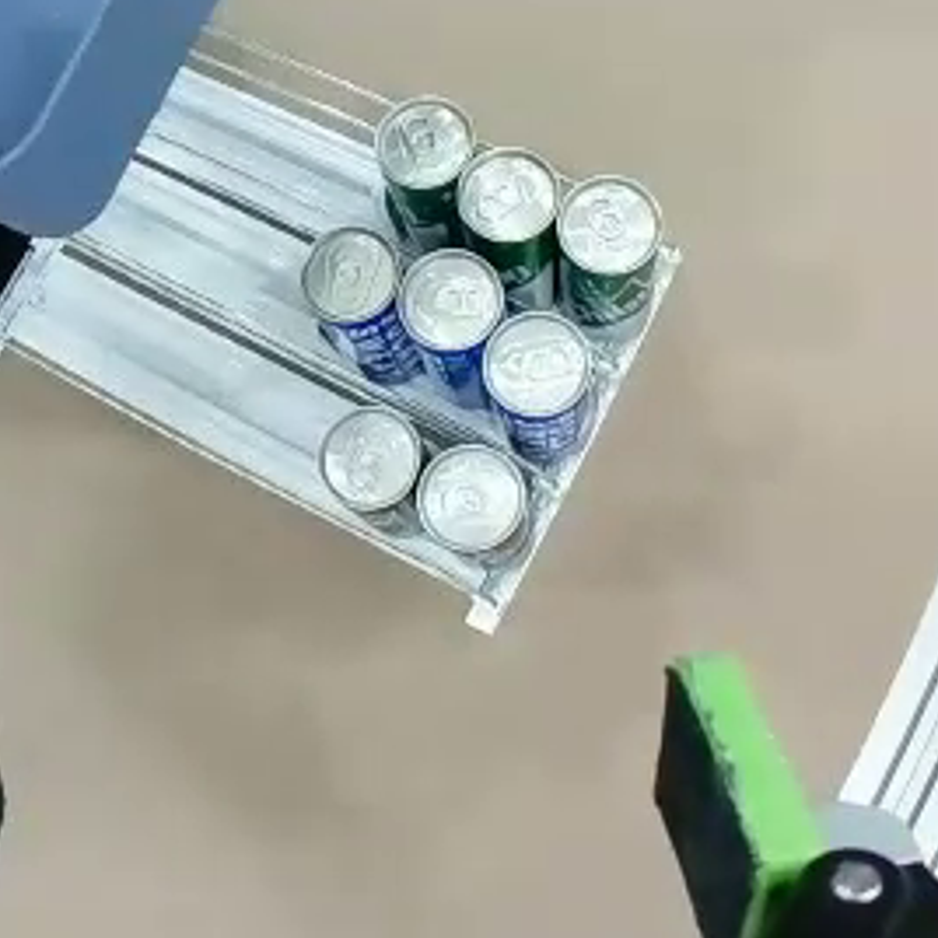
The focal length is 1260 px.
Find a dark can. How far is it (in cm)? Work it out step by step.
Location: (509, 190)
Endpoints: (463, 229), (554, 229)
Size in pixels = 554 − 463 = 91 px
Real size ≈ 4.5 cm
Distance from the camera = focal length × real size / size in pixels = 1260 × 4.5 / 91 = 62.3 cm
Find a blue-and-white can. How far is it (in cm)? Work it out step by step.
Location: (540, 372)
Endpoints: (488, 388), (593, 388)
Size in pixels = 593 − 488 = 105 px
Real size ≈ 5.0 cm
Distance from the camera = focal length × real size / size in pixels = 1260 × 5.0 / 105 = 60.0 cm
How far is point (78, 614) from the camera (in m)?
0.741
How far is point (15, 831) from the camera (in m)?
0.707
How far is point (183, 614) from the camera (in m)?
0.729
